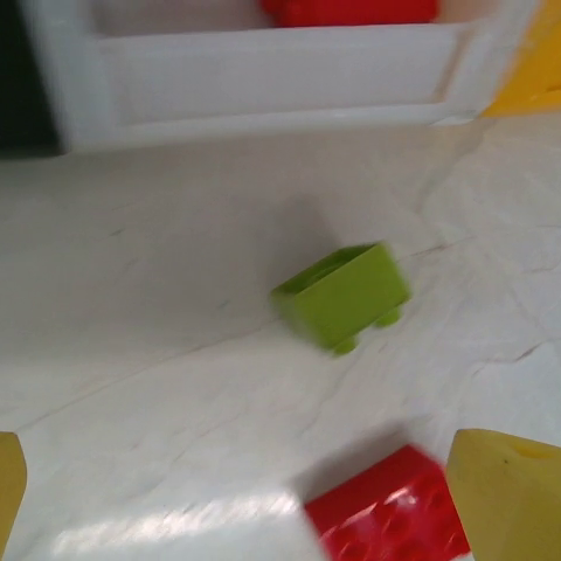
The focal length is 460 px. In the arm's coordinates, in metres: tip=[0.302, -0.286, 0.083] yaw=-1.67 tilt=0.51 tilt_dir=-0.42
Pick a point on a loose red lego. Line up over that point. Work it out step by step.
Loose red lego: at (389, 507)
Spot straight below the gripper: (201, 390)
Error right in the picture ~ 0.059 m
Error up in the picture ~ -0.036 m
Picture right, in the arm's axes = (cos(yaw), sin(yaw)) = (cos(-1.67), sin(-1.67)) = (-0.099, -0.995)
Picture up, in the arm's axes = (-sin(yaw), cos(yaw)) = (0.995, -0.099)
Move = error right * picture right + error up * picture up = 0.059 * (-0.099, -0.995) + (-0.036) * (0.995, -0.099) = (-0.042, -0.055) m
Goal = tip + move = (0.302, -0.286) + (-0.042, -0.055) = (0.260, -0.341) m
Distance to move = sqrt((-0.042)**2 + (-0.055)**2) = 0.069 m
Lined up to begin with (within 0.02 m)? 0.069 >= 0.02, so no
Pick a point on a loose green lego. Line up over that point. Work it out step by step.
Loose green lego: at (343, 293)
Spot straight below the gripper: (201, 390)
Error right in the picture ~ 0.037 m
Error up in the picture ~ 0.033 m
Picture right, in the arm's axes = (cos(yaw), sin(yaw)) = (cos(-1.67), sin(-1.67)) = (-0.099, -0.995)
Picture up, in the arm's axes = (-sin(yaw), cos(yaw)) = (0.995, -0.099)
Move = error right * picture right + error up * picture up = 0.037 * (-0.099, -0.995) + 0.033 * (0.995, -0.099) = (0.029, -0.040) m
Goal = tip + move = (0.302, -0.286) + (0.029, -0.040) = (0.331, -0.326) m
Distance to move = sqrt(0.029**2 + (-0.040)**2) = 0.049 m
Lined up to begin with (within 0.02 m)? 0.049 >= 0.02, so no
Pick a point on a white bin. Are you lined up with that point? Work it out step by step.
White bin: at (274, 76)
Spot straight below the gripper: (201, 390)
Error right in the picture ~ 0.014 m
Error up in the picture ~ 0.088 m
Picture right, in the arm's axes = (cos(yaw), sin(yaw)) = (cos(-1.67), sin(-1.67)) = (-0.099, -0.995)
Picture up, in the arm's axes = (-sin(yaw), cos(yaw)) = (0.995, -0.099)
Move = error right * picture right + error up * picture up = 0.014 * (-0.099, -0.995) + 0.088 * (0.995, -0.099) = (0.086, -0.023) m
Goal = tip + move = (0.302, -0.286) + (0.086, -0.023) = (0.388, -0.309) m
Distance to move = sqrt(0.086**2 + (-0.023)**2) = 0.089 m
Lined up (within 0.02 m)? 0.089 >= 0.02, so no
